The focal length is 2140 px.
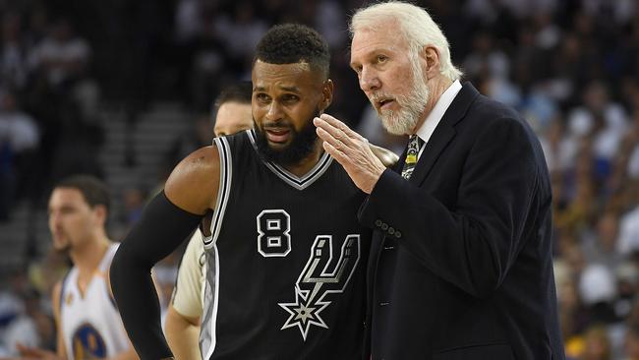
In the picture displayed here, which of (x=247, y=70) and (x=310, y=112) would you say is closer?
(x=310, y=112)

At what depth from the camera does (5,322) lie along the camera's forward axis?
981 inches

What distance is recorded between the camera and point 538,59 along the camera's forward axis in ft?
86.6

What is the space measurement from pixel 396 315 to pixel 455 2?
920 inches

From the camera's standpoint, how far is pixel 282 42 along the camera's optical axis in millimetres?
7824

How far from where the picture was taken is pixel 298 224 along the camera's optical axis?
7.83 metres

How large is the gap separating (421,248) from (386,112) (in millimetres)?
841

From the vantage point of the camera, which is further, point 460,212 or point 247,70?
point 247,70

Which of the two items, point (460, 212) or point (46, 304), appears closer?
point (460, 212)

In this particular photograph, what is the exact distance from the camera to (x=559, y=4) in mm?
29406

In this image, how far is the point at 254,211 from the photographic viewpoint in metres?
7.76

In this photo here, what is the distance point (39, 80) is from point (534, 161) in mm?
23086

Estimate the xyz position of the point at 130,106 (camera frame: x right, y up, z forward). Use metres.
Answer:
(-2.77, 1.07, 31.20)

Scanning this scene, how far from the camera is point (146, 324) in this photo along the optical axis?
7.93 m

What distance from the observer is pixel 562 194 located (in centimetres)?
2297

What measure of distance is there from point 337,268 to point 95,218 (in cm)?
522

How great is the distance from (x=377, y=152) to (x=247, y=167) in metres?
0.57

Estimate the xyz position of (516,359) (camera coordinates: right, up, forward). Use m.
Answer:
(0.63, -0.58, 6.88)

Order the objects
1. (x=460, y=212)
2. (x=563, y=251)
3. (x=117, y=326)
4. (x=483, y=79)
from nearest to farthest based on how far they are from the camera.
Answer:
(x=460, y=212), (x=117, y=326), (x=563, y=251), (x=483, y=79)

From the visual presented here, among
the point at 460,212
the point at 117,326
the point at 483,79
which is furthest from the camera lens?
the point at 483,79

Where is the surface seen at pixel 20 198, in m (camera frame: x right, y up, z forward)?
(-4.06, -0.25, 28.94)

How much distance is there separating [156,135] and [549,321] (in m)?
24.4

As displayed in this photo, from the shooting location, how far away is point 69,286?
12484mm
